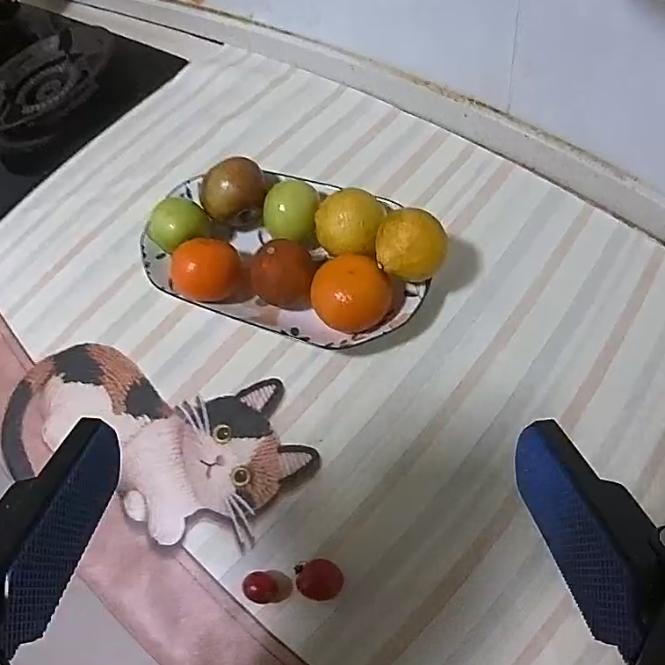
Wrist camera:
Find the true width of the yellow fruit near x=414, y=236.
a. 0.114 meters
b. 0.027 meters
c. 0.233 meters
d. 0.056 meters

d. 0.056 meters

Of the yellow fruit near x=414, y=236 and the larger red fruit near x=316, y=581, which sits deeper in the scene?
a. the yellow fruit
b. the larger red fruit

a. the yellow fruit

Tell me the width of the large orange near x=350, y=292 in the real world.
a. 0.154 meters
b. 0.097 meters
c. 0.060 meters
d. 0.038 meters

c. 0.060 meters

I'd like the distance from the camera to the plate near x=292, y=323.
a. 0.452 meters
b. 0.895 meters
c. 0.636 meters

a. 0.452 meters

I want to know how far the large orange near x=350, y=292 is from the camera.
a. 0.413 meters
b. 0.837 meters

a. 0.413 meters

